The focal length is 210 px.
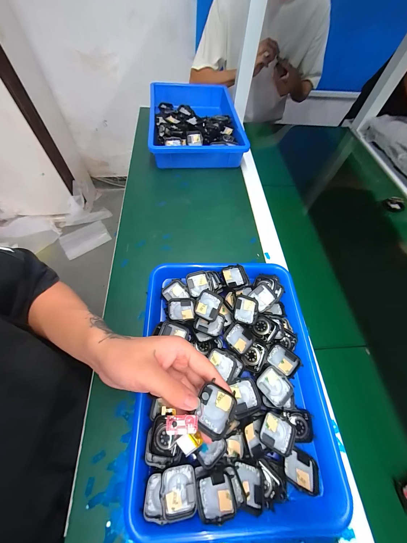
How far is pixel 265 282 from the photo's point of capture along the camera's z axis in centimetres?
34.5

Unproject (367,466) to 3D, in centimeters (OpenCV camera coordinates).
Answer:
(23.3, 27.7, 29.1)

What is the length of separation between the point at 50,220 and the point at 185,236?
1.303 meters

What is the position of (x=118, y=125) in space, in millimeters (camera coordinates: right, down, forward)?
(-496, -851, 1194)

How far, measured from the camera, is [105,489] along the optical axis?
243 mm

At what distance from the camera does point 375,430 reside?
0.312 m

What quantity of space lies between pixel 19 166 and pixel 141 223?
1.083m

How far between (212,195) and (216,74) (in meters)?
0.669

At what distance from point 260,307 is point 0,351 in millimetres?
338

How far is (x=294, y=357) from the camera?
0.956ft

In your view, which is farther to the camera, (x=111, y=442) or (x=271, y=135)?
(x=271, y=135)

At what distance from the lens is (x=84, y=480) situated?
24.6 centimetres

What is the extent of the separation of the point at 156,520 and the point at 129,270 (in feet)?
1.084

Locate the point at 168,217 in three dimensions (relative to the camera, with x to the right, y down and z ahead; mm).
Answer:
(-78, -121, 460)

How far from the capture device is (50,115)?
1.188 metres

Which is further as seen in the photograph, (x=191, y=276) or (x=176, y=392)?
(x=191, y=276)

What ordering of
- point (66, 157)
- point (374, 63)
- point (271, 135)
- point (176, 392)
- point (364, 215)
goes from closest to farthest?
point (176, 392) < point (364, 215) < point (271, 135) < point (374, 63) < point (66, 157)

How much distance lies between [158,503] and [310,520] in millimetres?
166

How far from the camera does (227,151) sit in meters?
0.503

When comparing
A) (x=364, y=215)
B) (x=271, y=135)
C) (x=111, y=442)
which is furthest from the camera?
(x=271, y=135)

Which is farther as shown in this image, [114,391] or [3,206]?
[3,206]

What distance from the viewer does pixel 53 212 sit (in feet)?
4.179

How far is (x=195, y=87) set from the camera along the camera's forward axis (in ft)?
2.201
